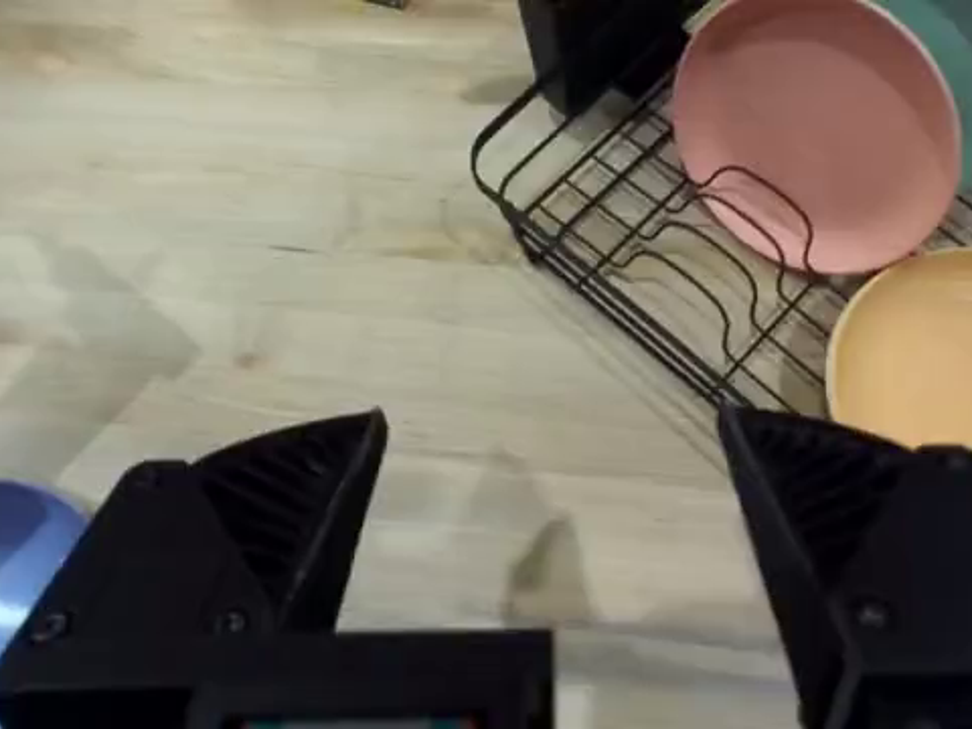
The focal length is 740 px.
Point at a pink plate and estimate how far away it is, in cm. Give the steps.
Position in the image: (813, 104)
Edge pixels: (677, 136), (958, 136)
Apparent span = 958 - 677 = 281 px
Real span ≈ 16.8 cm
Distance = focal length * real span / apparent span = 740 * 16.8 / 281 = 44.2 cm
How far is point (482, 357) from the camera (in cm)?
48.6
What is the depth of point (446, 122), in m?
0.549
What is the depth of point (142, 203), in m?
0.540
